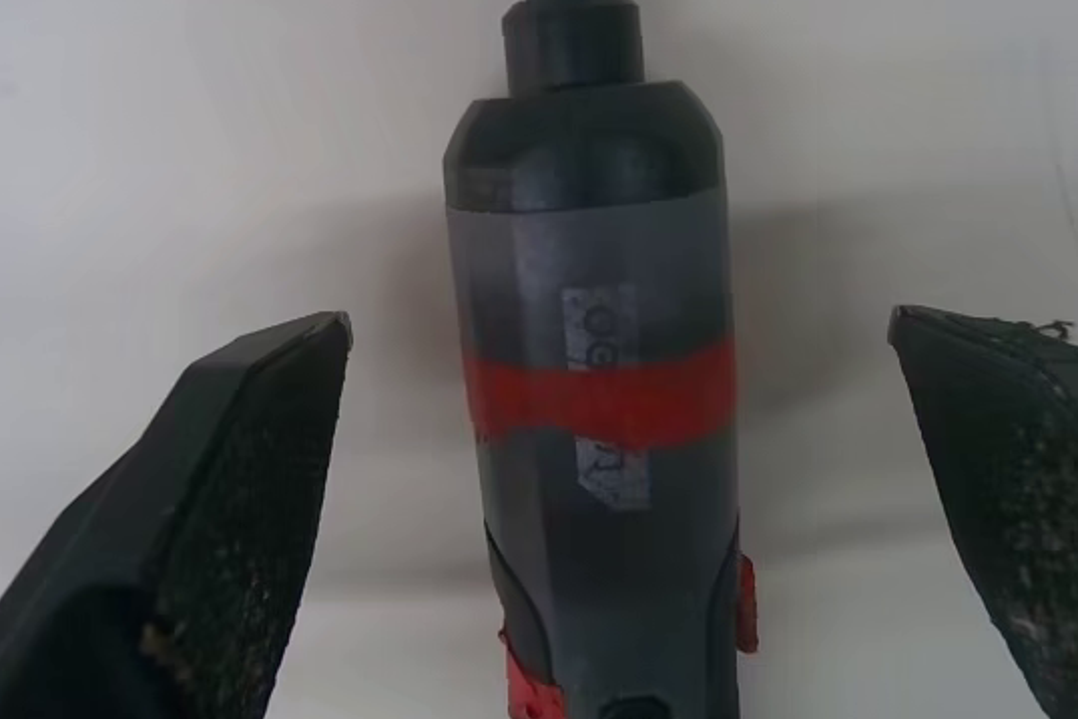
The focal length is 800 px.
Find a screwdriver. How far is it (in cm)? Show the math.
Position in the image: (597, 382)
Opposite edges: (459, 310), (728, 290)
Span in pixels = sqrt((728 - 459)^2 + (310 - 290)^2) = 270 px
Real span: about 3.4 cm
Distance from the camera = focal length * real span / span in pixels = 800 * 3.4 / 270 = 10.1 cm
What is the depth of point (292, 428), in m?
0.083
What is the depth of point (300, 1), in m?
0.109
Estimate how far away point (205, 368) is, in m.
0.075
